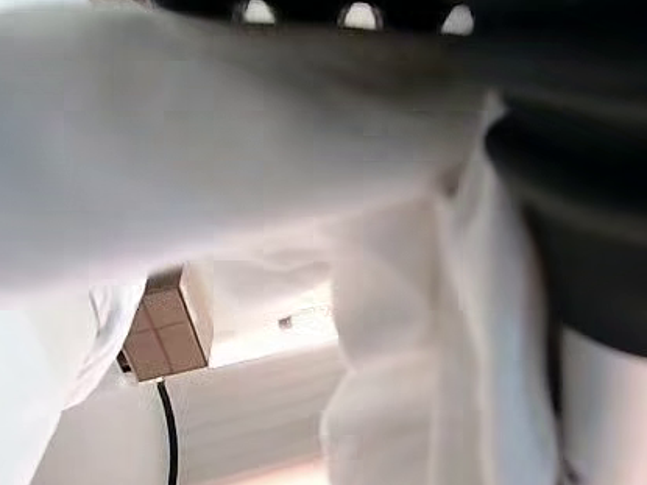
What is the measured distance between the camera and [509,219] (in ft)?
0.250

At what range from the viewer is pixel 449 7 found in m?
0.089

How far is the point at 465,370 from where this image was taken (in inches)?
3.62

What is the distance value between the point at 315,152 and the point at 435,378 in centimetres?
5.7

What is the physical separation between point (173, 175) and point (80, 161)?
16mm

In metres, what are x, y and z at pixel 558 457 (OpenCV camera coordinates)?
(0.049, 0.045, 0.092)

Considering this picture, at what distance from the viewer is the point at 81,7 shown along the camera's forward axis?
103 mm

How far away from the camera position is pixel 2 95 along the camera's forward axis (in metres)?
0.096

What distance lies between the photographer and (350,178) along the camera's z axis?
4.00 inches

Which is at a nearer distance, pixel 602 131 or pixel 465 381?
pixel 602 131

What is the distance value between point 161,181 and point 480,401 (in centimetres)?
7.6

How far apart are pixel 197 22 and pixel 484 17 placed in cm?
5.4

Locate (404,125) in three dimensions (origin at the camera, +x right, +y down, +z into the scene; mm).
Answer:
(16, -22, 95)

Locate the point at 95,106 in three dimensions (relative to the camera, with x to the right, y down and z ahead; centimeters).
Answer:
(-4.1, -2.4, 9.7)

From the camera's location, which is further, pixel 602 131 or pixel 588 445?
pixel 588 445

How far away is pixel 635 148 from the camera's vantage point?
0.061 meters

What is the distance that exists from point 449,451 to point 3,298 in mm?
104

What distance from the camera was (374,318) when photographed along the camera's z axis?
0.115 metres

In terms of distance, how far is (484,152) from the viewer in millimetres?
79
